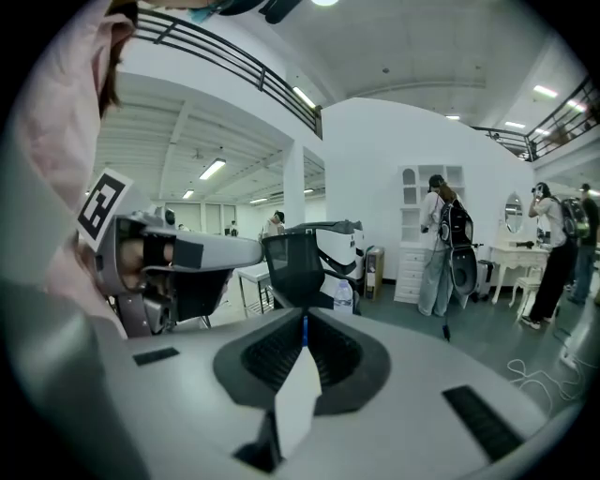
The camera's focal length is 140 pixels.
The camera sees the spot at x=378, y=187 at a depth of 209 centimetres.
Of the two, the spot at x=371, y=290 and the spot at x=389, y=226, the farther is the spot at x=389, y=226.
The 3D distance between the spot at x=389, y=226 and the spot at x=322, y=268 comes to 154 centimetres.
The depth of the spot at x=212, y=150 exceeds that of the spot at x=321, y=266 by 98 centimetres.
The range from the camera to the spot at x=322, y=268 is 119 centimetres.
